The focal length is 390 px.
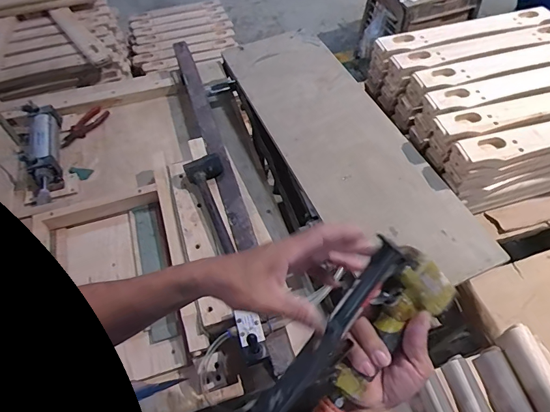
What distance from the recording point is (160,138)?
102.7 cm

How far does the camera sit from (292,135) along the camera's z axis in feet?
2.94

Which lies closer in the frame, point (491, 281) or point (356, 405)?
point (356, 405)

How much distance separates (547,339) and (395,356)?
20.52 inches

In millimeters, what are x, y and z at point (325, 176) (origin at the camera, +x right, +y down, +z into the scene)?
(108, -63, 823)

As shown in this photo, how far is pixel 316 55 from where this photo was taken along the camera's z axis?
3.412 ft

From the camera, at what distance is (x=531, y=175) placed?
842 mm

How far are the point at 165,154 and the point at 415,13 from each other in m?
1.54

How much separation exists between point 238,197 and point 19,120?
2.115 ft

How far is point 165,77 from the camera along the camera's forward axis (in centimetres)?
112.2

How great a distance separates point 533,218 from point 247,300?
82.5 centimetres

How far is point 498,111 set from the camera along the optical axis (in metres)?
0.81

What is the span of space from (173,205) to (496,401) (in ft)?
2.23

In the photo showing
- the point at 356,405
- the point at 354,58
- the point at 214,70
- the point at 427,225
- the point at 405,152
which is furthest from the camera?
the point at 354,58

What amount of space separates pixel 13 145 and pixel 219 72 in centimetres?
58.9

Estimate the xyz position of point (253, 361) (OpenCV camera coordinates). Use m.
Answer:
(-0.034, 0.253, 0.627)

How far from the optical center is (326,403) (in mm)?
411

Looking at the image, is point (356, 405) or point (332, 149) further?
point (332, 149)

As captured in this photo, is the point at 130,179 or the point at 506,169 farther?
the point at 130,179

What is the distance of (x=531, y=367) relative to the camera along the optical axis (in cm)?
52.9

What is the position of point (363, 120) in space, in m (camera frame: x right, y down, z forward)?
(0.207, -0.198, 0.896)

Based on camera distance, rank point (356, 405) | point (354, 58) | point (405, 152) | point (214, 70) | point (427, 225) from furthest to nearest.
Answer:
point (354, 58) → point (214, 70) → point (405, 152) → point (427, 225) → point (356, 405)

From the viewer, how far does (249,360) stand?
2.050 feet
